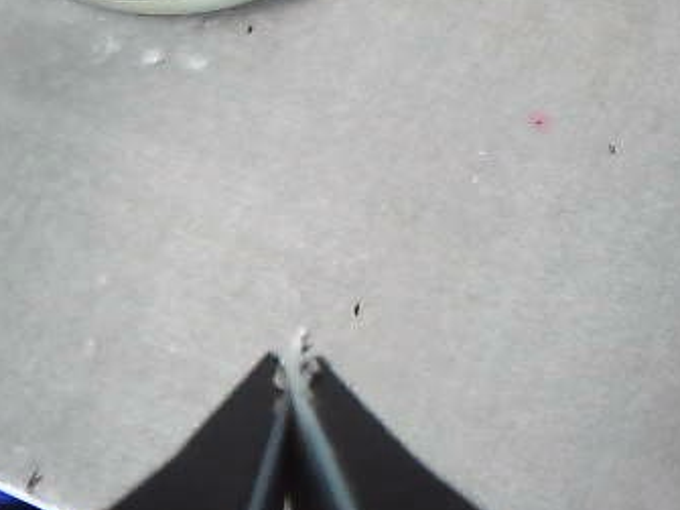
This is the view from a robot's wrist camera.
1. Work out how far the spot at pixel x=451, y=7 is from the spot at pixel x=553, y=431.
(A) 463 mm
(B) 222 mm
B
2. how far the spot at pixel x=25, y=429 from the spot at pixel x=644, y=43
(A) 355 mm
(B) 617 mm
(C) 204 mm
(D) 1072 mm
A
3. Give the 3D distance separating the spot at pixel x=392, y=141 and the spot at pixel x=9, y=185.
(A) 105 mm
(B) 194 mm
B
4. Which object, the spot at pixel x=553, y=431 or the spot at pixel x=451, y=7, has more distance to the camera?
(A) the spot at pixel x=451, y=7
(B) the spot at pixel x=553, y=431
A
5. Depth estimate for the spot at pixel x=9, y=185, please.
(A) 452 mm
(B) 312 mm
A
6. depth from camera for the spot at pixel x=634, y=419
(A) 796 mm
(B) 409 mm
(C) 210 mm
B
